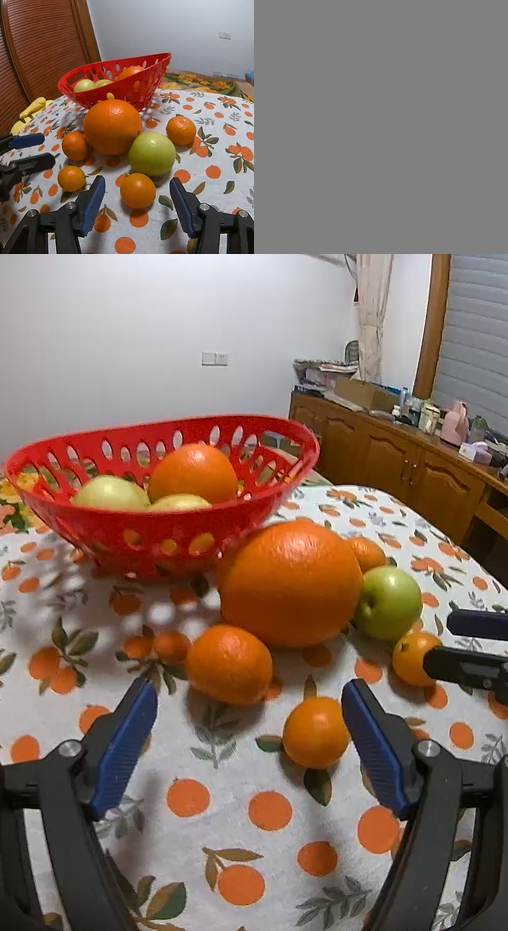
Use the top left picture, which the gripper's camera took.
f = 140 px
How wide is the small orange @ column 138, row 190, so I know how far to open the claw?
3.5 cm.

